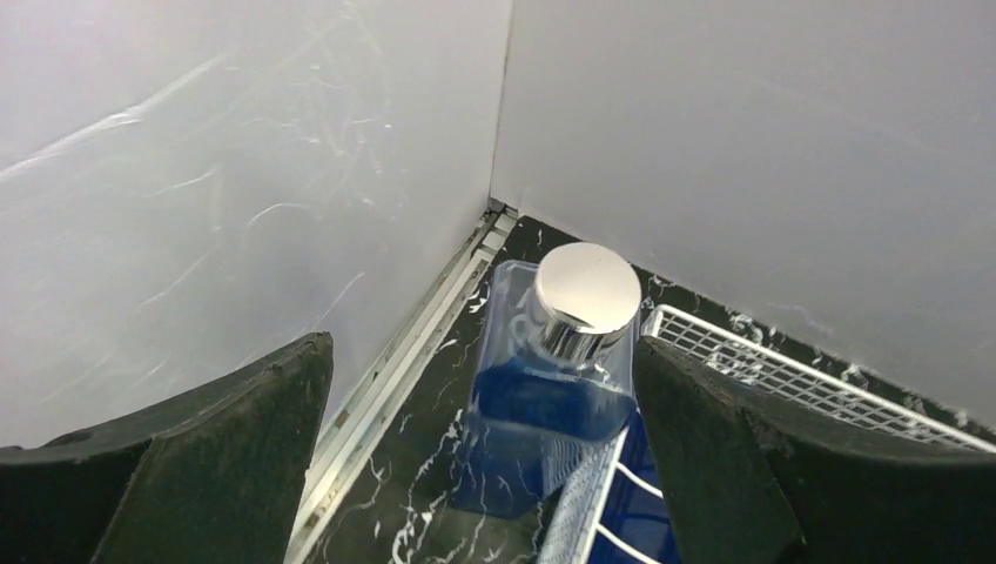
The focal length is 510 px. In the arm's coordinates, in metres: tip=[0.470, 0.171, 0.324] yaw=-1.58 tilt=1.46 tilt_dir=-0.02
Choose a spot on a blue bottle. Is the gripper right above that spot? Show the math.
Blue bottle: at (551, 405)
Where the gripper would land: (469, 408)
Error right in the image ≈ 0.029 m
Error up in the image ≈ -0.003 m
Image right, in the arm's axes = (cos(yaw), sin(yaw)) = (cos(-1.58), sin(-1.58)) = (-0.009, -1.000)
Image up, in the arm's axes = (-sin(yaw), cos(yaw)) = (1.000, -0.009)
Move = error right * image right + error up * image up = 0.029 * (-0.009, -1.000) + (-0.003) * (1.000, -0.009) = (-0.003, -0.029) m
New position = tip + move = (0.470, 0.171) + (-0.003, -0.029) = (0.467, 0.142) m
Length of the move = sqrt((-0.003)^2 + (-0.029)^2) = 0.029 m
Lined up (within 0.02 m)? 0.029 >= 0.02, so no
